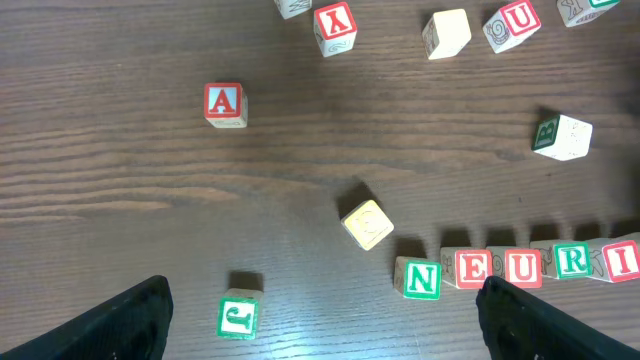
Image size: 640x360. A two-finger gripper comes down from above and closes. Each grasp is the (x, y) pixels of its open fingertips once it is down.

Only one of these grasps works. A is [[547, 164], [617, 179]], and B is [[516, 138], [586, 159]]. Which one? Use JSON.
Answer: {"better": "B", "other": "finger_hits_object"}

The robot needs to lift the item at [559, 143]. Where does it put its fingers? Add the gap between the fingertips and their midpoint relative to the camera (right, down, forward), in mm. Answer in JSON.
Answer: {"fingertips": [[518, 122], [586, 159]], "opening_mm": 72, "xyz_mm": [214, -37, 300]}

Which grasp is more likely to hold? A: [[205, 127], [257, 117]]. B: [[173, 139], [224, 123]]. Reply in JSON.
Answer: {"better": "A", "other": "finger_hits_object"}

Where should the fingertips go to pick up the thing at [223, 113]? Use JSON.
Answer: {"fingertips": [[200, 111], [260, 110]]}

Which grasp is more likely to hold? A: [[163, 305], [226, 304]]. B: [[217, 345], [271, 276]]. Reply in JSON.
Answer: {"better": "B", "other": "finger_hits_object"}

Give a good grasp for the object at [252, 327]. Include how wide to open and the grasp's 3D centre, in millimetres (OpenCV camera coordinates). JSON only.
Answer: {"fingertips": [[212, 308], [274, 311]], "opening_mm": 52, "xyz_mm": [-66, 108, 270]}

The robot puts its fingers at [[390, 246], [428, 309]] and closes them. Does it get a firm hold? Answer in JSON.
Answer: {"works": true}

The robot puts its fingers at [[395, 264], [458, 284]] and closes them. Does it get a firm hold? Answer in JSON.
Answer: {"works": false, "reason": "blocked"}

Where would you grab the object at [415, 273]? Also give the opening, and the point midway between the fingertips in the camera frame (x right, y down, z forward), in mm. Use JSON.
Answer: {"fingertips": [[407, 228], [416, 322]], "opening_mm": 80, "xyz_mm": [77, 82, 280]}

